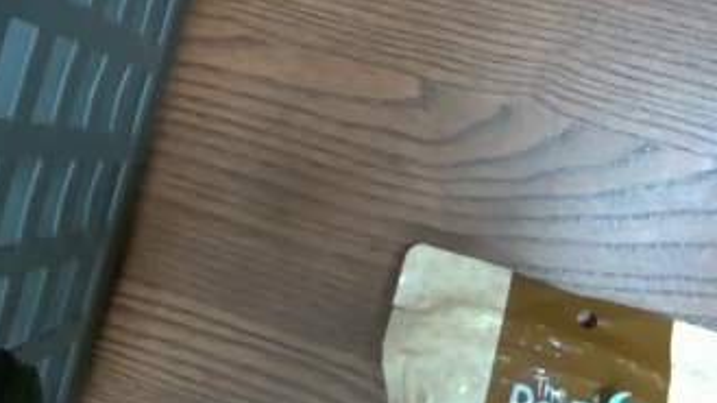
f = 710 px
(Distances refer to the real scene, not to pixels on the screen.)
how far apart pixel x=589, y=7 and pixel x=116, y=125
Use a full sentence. The actual distance between pixel x=589, y=7 and pixel x=116, y=125 is close to 7.8 inches.
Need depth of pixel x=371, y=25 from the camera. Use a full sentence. In this image, the depth of pixel x=371, y=25 is roughly 12.2 inches.
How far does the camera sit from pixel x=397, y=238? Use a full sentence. Pixel x=397, y=238 is at a depth of 12.1 inches.
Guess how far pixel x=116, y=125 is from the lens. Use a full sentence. The camera is separated from pixel x=116, y=125 by 10.1 inches.
